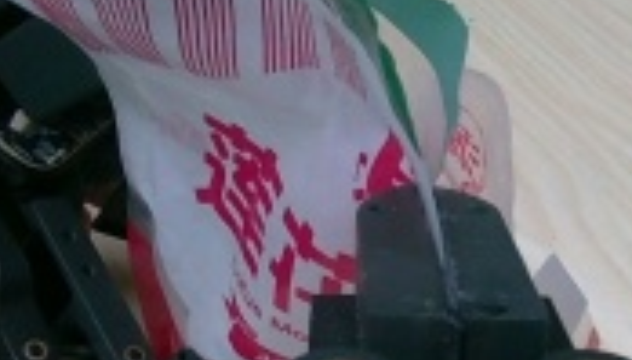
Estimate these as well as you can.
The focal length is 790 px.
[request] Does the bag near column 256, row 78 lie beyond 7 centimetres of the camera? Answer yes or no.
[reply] Yes
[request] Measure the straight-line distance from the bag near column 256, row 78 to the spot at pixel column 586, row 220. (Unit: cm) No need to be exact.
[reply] 21
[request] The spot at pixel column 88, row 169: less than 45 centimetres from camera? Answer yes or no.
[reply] Yes
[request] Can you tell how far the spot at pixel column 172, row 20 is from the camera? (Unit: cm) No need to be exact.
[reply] 10
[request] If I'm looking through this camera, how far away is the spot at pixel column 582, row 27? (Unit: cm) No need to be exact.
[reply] 37
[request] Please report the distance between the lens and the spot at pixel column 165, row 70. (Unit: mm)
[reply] 108
